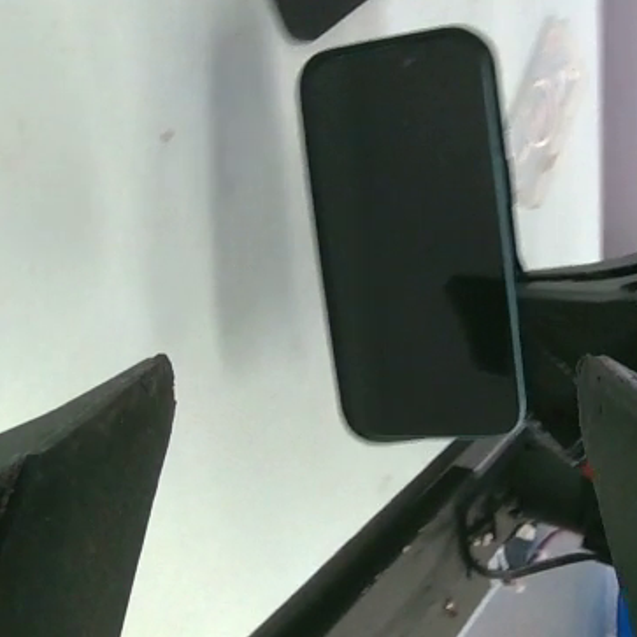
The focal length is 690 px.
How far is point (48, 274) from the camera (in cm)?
23.4
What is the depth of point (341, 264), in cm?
25.1
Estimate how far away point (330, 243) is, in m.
0.251
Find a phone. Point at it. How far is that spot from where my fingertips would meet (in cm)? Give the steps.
Where the fingertips would meet: at (370, 365), depth ≈ 14.9 cm
Phone: at (400, 111), depth ≈ 24.0 cm
Forward = object depth − fingertip depth = 24.0 − 14.9 = 9.1 cm
Right of the fingertips ≈ 0.9 cm
Down from the fingertips ≈ -7.8 cm
Distance = √(forward² + right² + down²) = √(9.1² + 0.9² + (-7.8)²) = 12.0 cm
